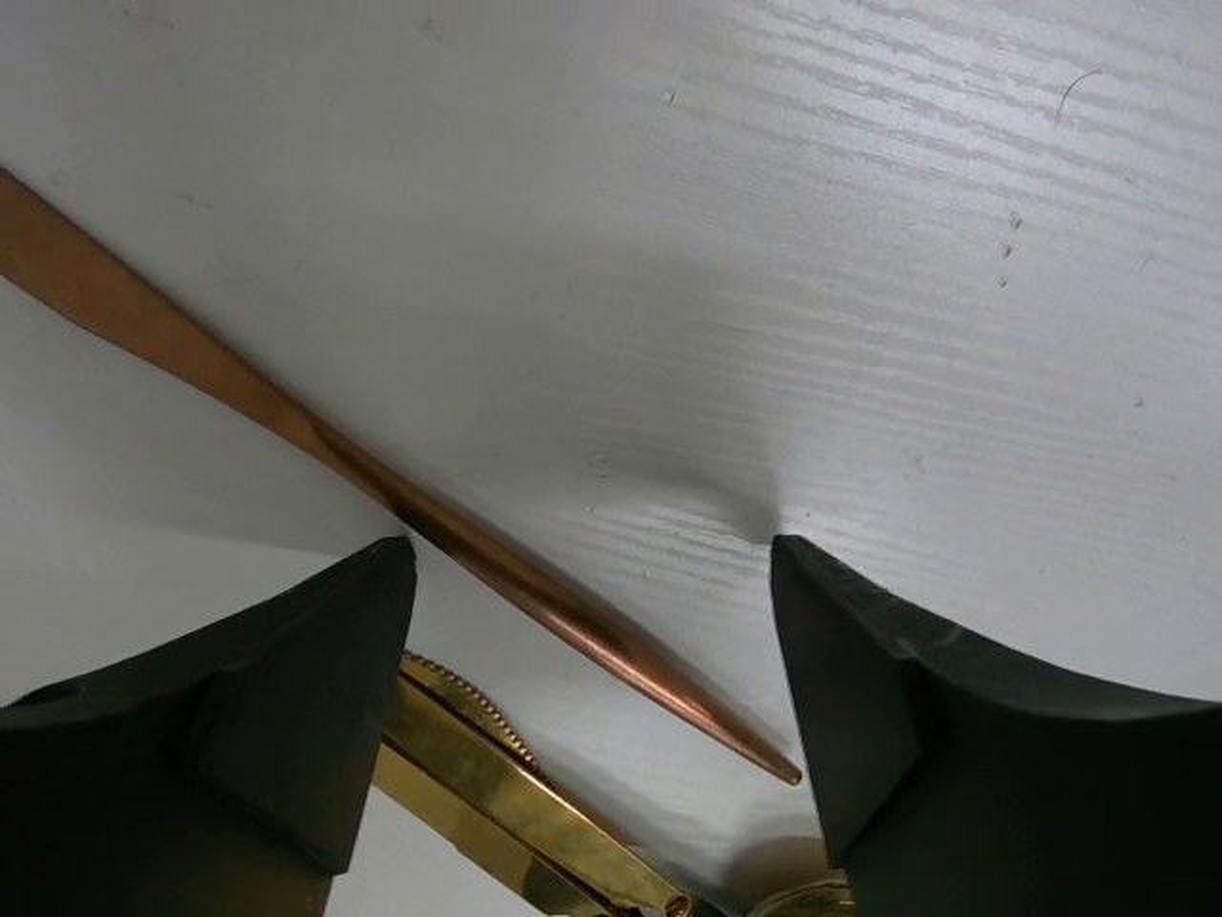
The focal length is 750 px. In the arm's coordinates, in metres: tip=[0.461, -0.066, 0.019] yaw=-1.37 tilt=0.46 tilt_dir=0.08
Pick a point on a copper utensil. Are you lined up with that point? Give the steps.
Copper utensil: at (52, 258)
Going straight down, the gripper lands at: (586, 545)
Error right in the image ≈ -0.085 m
Error up in the image ≈ 0.058 m
Image right, in the arm's axes = (cos(yaw), sin(yaw)) = (cos(-1.37), sin(-1.37)) = (0.199, -0.980)
Image up, in the arm's axes = (-sin(yaw), cos(yaw)) = (0.980, 0.199)
Move = error right × image right + error up × image up = -0.085 × (0.199, -0.980) + 0.058 × (0.980, 0.199) = (0.040, 0.095) m
Target = tip + move = (0.461, -0.066) + (0.040, 0.095) = (0.501, 0.029) m
Distance to move = √(0.040² + 0.095²) = 0.103 m
Lined up (within 0.02 m)? 0.103 ≥ 0.02, so no
